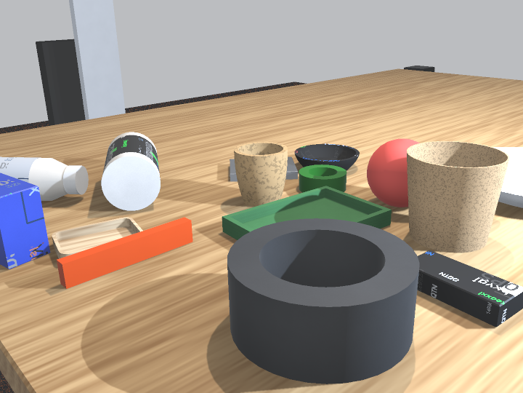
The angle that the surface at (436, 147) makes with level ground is 84°.
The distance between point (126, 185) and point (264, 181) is 0.135 m.
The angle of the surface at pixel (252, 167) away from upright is 2°.
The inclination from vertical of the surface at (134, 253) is 0°.
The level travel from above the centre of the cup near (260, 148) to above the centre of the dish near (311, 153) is 0.136 m.
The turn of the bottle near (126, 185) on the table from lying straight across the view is 78°.
